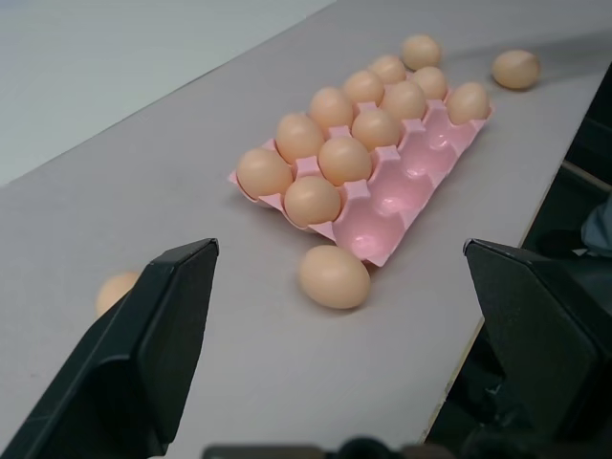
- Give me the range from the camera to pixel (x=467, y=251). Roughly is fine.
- 107 mm
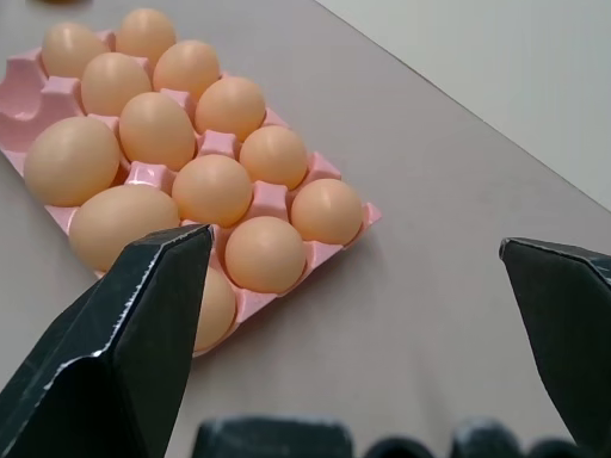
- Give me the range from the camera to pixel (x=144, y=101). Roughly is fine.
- 261 mm
